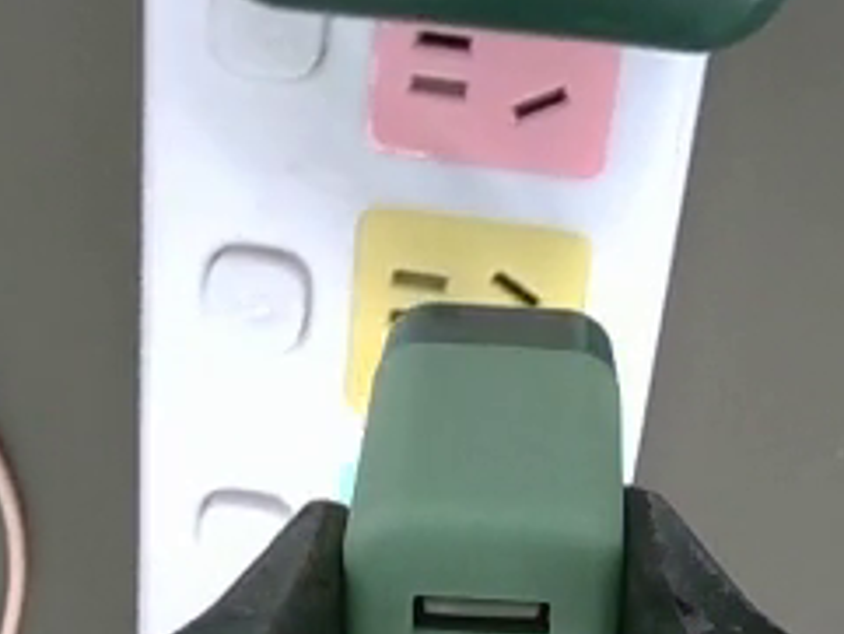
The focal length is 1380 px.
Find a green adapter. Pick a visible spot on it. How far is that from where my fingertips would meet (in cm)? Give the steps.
Where the fingertips would meet: pixel (487, 520), depth: about 14.9 cm
Green adapter: pixel (488, 499), depth: about 12.1 cm
Ahead = object depth - fingertip depth = 12.1 - 14.9 = -2.8 cm
Right of the fingertips: about 0.1 cm
Down from the fingertips: about -0.6 cm
Straight-line distance = sqrt(ahead^2 + right^2 + down^2) = sqrt((-2.8)^2 + 0.1^2 + (-0.6)^2) = 2.9 cm
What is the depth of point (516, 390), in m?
0.136
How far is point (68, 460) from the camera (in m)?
0.253
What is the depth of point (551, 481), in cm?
12.4
